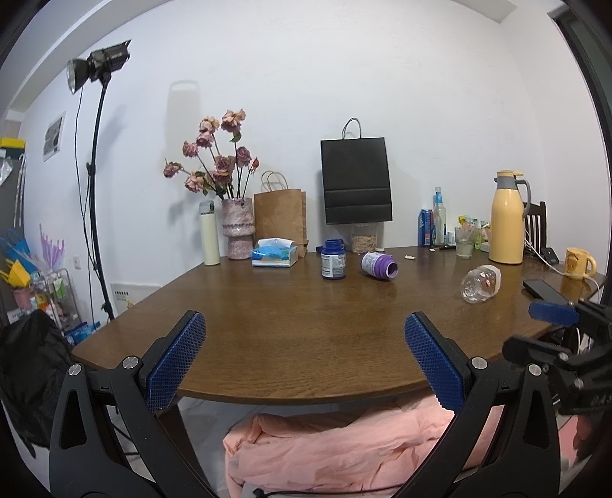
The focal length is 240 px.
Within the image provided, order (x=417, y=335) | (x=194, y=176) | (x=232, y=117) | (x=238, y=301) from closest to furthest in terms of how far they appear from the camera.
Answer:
(x=417, y=335)
(x=238, y=301)
(x=232, y=117)
(x=194, y=176)

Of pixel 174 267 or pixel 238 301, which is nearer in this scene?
pixel 238 301

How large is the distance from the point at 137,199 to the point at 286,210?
861 millimetres

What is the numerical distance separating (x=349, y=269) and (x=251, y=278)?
0.293 meters

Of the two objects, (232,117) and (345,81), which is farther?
(345,81)

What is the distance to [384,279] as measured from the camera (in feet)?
1.882

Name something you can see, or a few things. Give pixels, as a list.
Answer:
- yellow mug [580,262]

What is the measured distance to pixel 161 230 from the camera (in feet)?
3.452

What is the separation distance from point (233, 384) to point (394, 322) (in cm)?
27.0

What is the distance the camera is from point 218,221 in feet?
3.278

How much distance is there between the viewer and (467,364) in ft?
0.195

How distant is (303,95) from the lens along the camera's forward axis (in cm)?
93.3

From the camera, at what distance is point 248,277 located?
2.260ft

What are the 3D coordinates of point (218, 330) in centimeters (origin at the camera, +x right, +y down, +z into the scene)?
(-15.0, 14.7, 37.2)

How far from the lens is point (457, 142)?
91.9 cm

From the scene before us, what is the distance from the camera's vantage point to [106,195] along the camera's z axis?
1.053 m

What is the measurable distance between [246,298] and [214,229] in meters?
0.430

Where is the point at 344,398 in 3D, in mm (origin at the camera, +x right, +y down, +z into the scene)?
(41, 160, 208)
